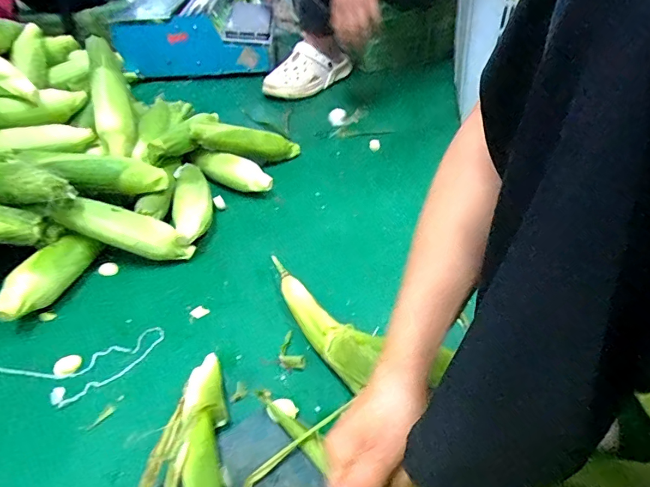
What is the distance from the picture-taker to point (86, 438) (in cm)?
44.8

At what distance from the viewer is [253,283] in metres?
0.619

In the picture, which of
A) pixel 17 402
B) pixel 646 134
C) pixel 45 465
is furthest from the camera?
pixel 17 402

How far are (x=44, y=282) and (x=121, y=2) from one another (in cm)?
126.6

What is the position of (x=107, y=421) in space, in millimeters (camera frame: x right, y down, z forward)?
(-234, 192, 462)

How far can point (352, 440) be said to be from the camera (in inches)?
12.00

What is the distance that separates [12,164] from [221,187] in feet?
1.016

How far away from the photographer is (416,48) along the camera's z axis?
126.5 cm

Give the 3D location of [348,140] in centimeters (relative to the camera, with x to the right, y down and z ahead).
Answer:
(5.3, -23.0, 95.8)

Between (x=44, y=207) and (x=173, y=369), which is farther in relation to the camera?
(x=44, y=207)

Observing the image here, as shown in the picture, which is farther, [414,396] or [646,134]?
[414,396]

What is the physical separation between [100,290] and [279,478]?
0.383 meters

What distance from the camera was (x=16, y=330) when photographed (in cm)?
54.9

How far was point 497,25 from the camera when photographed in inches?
31.17

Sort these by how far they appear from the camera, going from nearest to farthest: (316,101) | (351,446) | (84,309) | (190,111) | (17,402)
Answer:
(351,446)
(17,402)
(84,309)
(190,111)
(316,101)

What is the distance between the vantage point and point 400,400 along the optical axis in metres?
0.306

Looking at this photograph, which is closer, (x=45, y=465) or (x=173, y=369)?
(x=45, y=465)

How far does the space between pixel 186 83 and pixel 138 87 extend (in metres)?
0.137

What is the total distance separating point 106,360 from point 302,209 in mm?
386

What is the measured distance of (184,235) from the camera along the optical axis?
63.8cm

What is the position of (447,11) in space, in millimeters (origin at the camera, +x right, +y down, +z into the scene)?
(359, -680, 1260)

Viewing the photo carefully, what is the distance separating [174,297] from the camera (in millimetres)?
599

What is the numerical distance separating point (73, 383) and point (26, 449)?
0.075 metres
